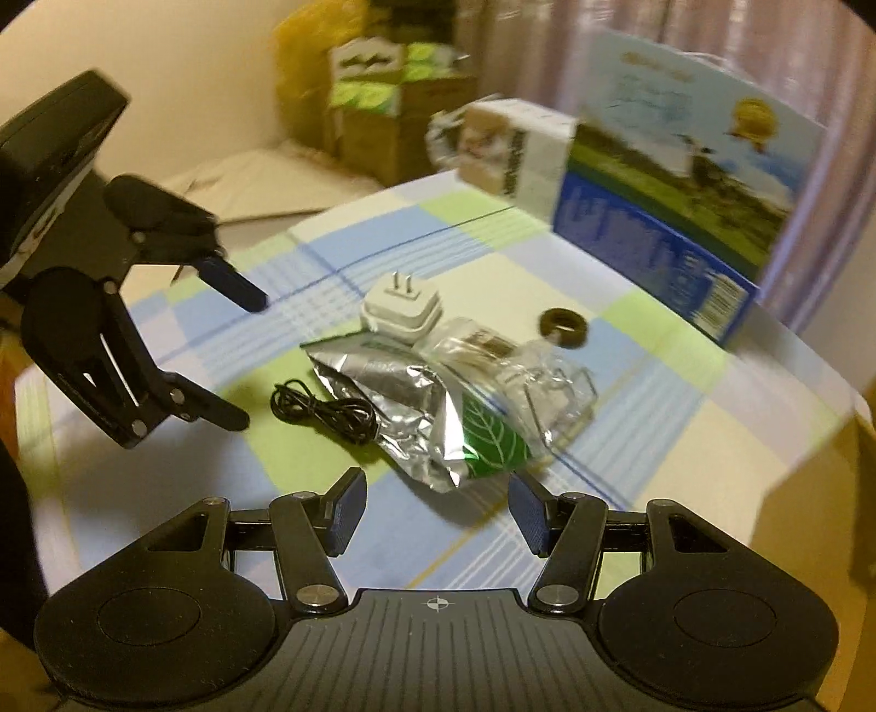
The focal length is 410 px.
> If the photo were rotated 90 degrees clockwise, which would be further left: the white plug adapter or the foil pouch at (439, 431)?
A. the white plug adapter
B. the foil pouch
B.
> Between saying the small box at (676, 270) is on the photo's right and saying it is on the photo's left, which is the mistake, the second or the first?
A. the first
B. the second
B.
